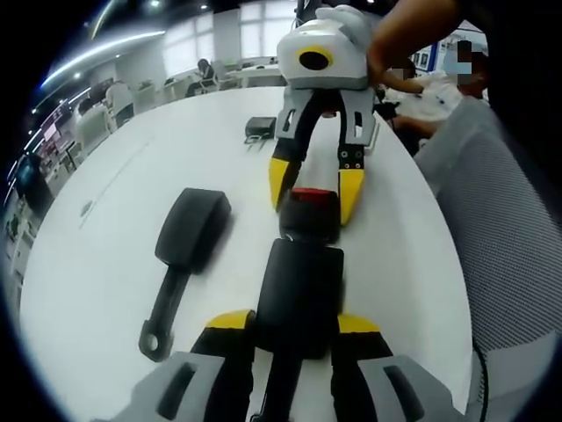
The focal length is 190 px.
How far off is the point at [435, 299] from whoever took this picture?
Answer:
roughly 12 cm
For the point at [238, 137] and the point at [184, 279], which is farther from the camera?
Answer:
the point at [238, 137]
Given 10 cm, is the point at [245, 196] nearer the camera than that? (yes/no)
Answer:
no
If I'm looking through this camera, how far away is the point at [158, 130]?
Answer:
roughly 35 cm
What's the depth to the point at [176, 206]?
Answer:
roughly 14 cm
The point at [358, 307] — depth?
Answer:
roughly 13 cm
